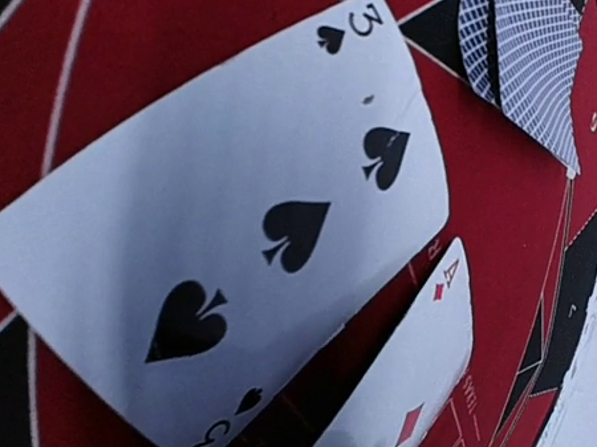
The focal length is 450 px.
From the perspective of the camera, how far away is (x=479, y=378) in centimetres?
16.0

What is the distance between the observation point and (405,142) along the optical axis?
9.6 centimetres

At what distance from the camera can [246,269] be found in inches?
3.00

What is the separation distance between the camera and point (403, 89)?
0.304ft

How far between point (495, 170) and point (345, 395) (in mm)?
82

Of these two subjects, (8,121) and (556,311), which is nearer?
(8,121)

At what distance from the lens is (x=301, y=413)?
0.096 metres

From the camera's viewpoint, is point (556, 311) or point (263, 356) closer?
point (263, 356)

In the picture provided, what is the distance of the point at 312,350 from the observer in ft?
0.302

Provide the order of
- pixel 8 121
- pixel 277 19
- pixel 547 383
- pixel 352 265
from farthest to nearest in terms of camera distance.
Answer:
pixel 547 383 > pixel 352 265 > pixel 277 19 > pixel 8 121

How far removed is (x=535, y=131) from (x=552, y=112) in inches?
1.06

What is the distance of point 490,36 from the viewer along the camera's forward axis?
111 mm

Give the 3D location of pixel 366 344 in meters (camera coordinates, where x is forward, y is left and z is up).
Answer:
(0.105, -0.016, -0.029)

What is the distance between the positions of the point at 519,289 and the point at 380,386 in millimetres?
95

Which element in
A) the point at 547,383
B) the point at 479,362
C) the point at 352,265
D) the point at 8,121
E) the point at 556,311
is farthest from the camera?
the point at 547,383

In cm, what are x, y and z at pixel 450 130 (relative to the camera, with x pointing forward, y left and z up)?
(11.0, -3.9, 2.4)

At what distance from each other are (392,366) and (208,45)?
3.31 inches

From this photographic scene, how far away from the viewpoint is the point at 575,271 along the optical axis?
0.226m

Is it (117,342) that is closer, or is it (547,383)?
(117,342)

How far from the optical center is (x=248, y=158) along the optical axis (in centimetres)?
7.3

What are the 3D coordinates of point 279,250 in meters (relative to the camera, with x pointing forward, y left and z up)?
(0.080, 0.003, -0.005)

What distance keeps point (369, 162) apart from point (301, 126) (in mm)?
18
